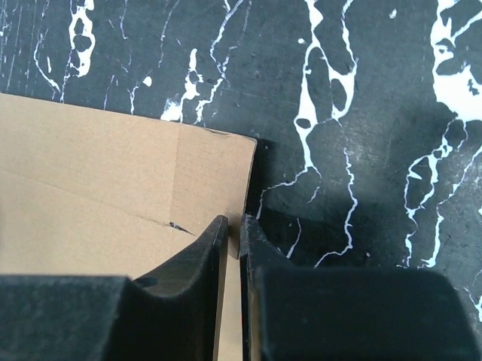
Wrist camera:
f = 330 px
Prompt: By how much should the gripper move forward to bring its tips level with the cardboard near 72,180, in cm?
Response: 6

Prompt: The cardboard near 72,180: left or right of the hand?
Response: left

